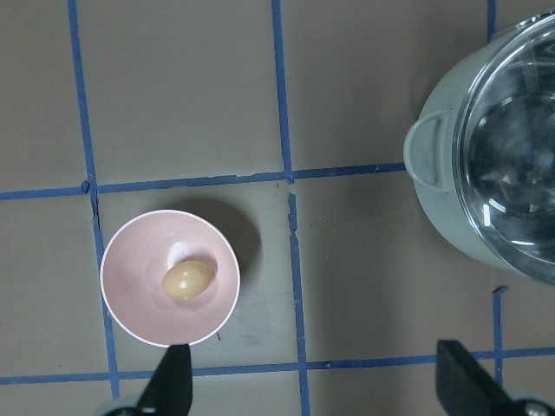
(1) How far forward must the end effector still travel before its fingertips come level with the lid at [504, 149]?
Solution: Around 27.4 cm forward.
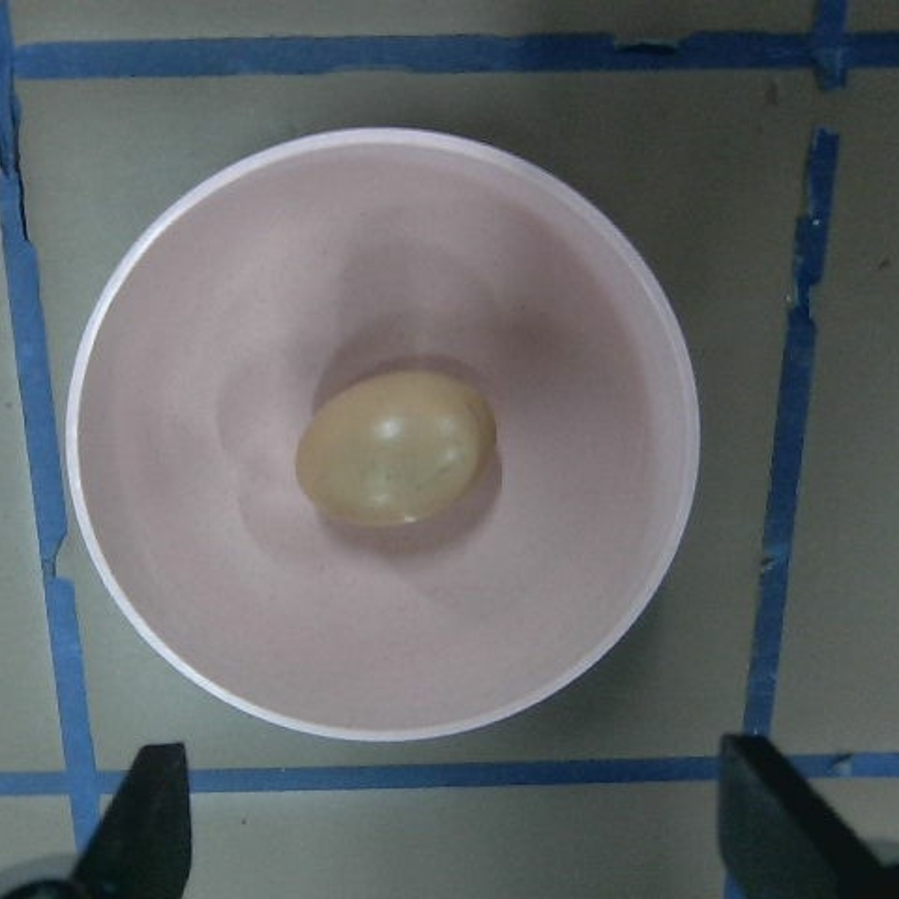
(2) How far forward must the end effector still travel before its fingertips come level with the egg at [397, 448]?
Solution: Around 8.3 cm forward.
